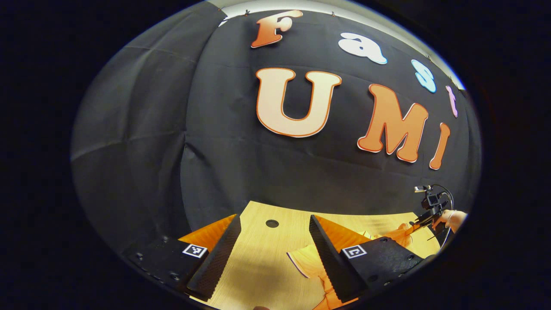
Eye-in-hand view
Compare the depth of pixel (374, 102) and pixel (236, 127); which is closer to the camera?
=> pixel (374, 102)
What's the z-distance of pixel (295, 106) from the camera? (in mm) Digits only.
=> 474
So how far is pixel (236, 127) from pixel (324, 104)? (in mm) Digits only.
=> 356
